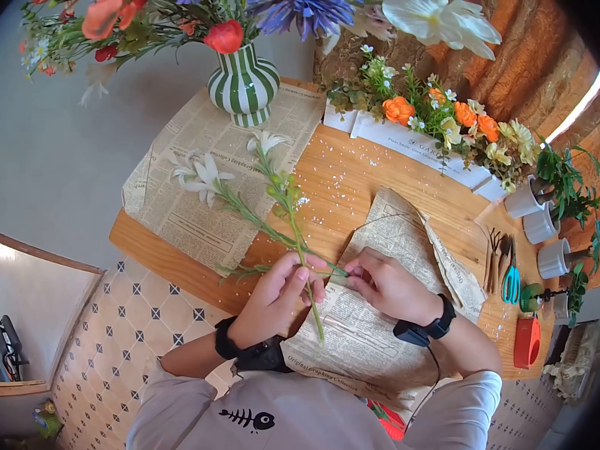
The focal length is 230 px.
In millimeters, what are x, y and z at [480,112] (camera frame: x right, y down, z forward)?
(374, -228, 317)

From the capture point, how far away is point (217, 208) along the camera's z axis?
1.394 ft

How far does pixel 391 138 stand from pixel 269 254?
358 millimetres

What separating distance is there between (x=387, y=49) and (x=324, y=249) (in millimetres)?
859

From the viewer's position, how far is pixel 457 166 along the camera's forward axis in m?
0.430

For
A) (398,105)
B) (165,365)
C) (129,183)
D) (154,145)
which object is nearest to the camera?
(165,365)

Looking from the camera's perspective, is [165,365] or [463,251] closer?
[165,365]

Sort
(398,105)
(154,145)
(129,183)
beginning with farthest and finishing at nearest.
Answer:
1. (154,145)
2. (129,183)
3. (398,105)

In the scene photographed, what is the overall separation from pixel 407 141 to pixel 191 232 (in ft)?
1.600

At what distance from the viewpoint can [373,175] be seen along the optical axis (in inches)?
18.10

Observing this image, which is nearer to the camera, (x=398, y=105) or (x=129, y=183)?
(x=398, y=105)

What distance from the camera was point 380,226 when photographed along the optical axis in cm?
42.2

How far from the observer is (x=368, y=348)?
0.349 meters

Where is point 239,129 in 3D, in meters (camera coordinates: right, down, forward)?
(-0.136, -0.222, 0.486)

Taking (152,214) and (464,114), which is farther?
(152,214)

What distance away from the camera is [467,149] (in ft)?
1.177

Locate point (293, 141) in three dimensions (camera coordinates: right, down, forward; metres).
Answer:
(-0.013, -0.181, 0.473)

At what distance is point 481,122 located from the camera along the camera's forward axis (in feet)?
1.050

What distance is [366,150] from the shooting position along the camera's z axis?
48.0cm

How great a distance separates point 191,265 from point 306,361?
294 millimetres

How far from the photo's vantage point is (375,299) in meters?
0.307

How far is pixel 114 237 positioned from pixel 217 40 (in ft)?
1.621

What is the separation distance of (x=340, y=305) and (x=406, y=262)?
15.3 centimetres
